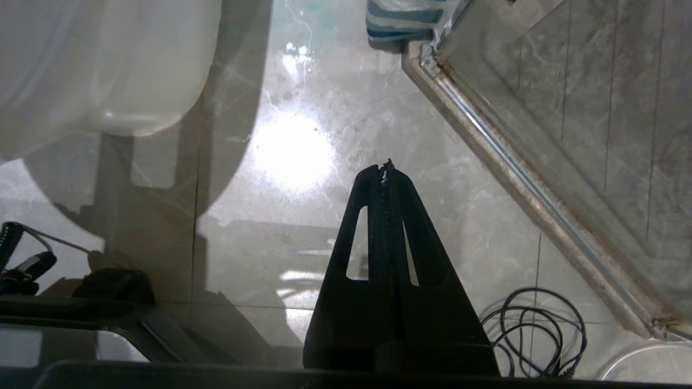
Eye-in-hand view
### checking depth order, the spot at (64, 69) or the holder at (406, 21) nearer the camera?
the spot at (64, 69)

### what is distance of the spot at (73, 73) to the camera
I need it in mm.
282 mm

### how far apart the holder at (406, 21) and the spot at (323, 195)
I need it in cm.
28.8 cm

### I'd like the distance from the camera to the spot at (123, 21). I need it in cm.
33.0 cm

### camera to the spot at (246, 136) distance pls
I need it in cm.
57.9 cm

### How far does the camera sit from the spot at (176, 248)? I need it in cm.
57.7 cm

